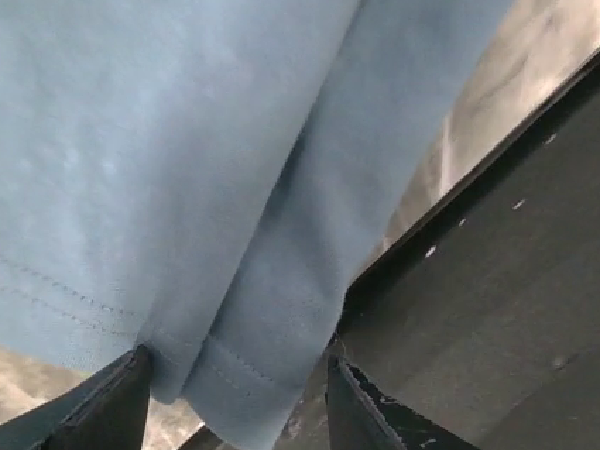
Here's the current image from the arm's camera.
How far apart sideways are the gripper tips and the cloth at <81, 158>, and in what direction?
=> Left by 3.8cm.
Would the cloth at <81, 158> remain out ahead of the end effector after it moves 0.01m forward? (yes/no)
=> Yes.
